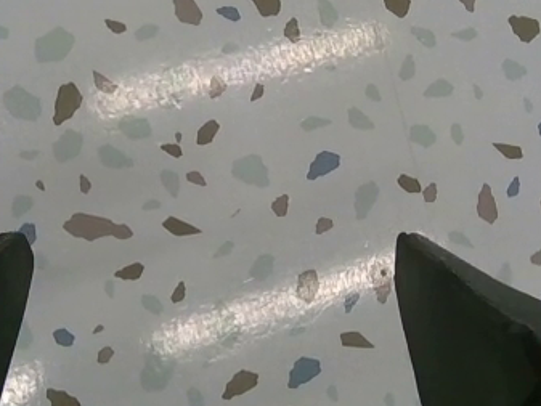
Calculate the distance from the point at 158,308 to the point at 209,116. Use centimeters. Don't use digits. Nine centimetres
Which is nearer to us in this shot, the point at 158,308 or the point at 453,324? The point at 453,324
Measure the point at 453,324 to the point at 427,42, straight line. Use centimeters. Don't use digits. Twenty-five centimetres
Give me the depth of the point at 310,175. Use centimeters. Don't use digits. Thirty-two centimetres
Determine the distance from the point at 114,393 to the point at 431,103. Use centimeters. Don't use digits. Twenty-one centimetres
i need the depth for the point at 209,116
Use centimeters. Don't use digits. Thirty centimetres
